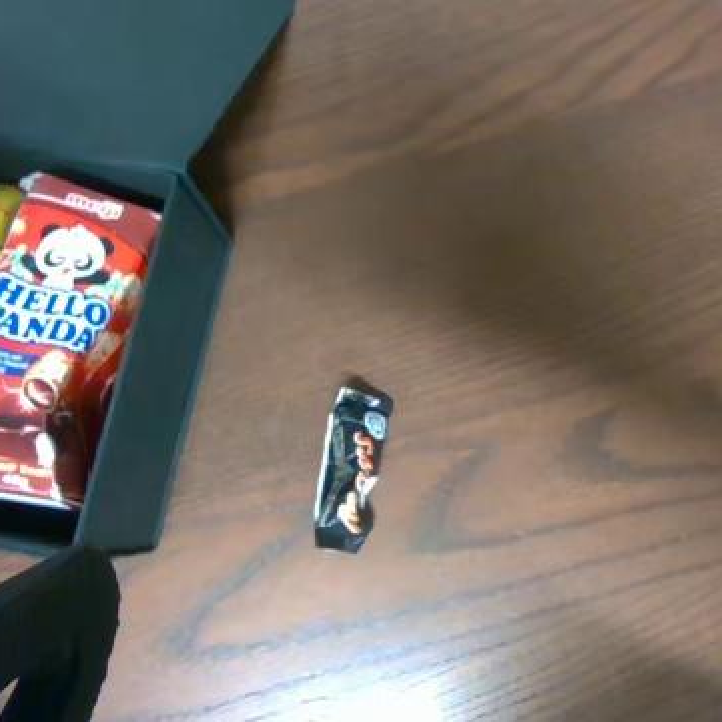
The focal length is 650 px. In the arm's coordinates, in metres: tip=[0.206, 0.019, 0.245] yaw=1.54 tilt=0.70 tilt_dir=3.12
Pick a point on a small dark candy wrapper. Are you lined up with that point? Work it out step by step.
Small dark candy wrapper: pixel (364, 408)
Going straight down, the gripper lands at: (438, 554)
Offset right in the image ≈ -0.039 m
Offset up in the image ≈ 0.075 m
Image right, in the arm's axes = (cos(yaw), sin(yaw)) = (cos(1.54), sin(1.54)) = (0.031, 1.000)
Image up, in the arm's axes = (-sin(yaw), cos(yaw)) = (-1.000, 0.031)
Move = offset right × image right + offset up × image up = -0.039 × (0.031, 1.000) + 0.075 × (-1.000, 0.031) = (-0.076, -0.037) m
New position = tip + move = (0.206, 0.019) + (-0.076, -0.037) = (0.130, -0.018) m
Distance to move = √((-0.076)² + (-0.037)²) = 0.085 m
Lined up (within 0.02 m)? 0.085 ≥ 0.02, so no
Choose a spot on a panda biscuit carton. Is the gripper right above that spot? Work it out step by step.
Panda biscuit carton: pixel (7, 440)
Going straight down, the gripper lands at: (438, 554)
Offset right in the image ≈ -0.170 m
Offset up in the image ≈ 0.044 m
Image right, in the arm's axes = (cos(yaw), sin(yaw)) = (cos(1.54), sin(1.54)) = (0.031, 1.000)
Image up, in the arm's axes = (-sin(yaw), cos(yaw)) = (-1.000, 0.031)
Move = offset right × image right + offset up × image up = -0.170 × (0.031, 1.000) + 0.044 × (-1.000, 0.031) = (-0.049, -0.169) m
New position = tip + move = (0.206, 0.019) + (-0.049, -0.169) = (0.157, -0.150) m
Distance to move = √((-0.049)² + (-0.169)²) = 0.176 m
Lined up (within 0.02 m)? 0.176 ≥ 0.02, so no
